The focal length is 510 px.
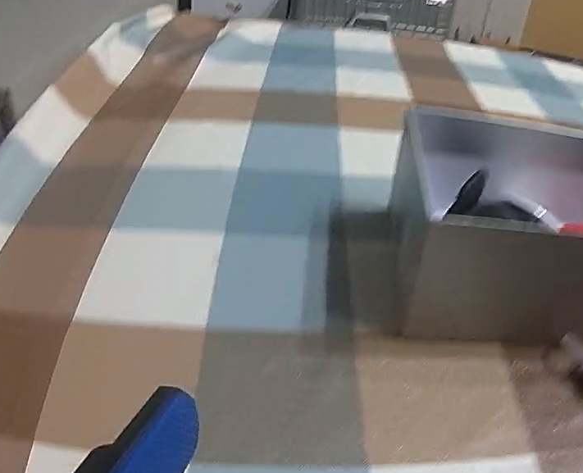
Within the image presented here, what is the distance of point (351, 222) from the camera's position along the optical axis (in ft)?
0.89

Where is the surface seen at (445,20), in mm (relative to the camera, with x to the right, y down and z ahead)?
(429, -647, 1353)

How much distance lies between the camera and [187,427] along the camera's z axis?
0.356 ft

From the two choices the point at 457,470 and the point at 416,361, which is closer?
the point at 457,470

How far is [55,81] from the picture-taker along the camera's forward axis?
13.77 inches

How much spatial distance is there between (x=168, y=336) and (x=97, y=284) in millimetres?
51

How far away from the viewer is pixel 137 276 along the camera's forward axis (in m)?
0.23

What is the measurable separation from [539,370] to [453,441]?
0.184 feet

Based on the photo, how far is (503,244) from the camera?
0.564ft

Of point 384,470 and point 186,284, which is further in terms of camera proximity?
point 186,284

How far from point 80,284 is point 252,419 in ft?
0.36

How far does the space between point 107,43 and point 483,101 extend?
34.6 cm

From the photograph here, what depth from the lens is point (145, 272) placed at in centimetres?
23.7

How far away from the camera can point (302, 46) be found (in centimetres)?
50.2

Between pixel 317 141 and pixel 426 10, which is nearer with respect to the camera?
pixel 317 141

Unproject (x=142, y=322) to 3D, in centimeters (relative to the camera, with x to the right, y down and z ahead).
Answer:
(-6.6, 3.6, 21.3)

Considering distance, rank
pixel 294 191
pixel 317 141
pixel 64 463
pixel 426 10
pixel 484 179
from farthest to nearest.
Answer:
pixel 426 10, pixel 317 141, pixel 294 191, pixel 484 179, pixel 64 463

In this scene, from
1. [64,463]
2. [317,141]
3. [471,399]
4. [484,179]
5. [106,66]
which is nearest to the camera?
[64,463]

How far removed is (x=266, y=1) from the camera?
1.59 meters

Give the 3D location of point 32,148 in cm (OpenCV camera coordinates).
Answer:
(-17.8, -5.8, 30.5)

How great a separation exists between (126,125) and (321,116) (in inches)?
5.77

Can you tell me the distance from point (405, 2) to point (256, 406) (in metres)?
1.40

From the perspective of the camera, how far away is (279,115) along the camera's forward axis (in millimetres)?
371
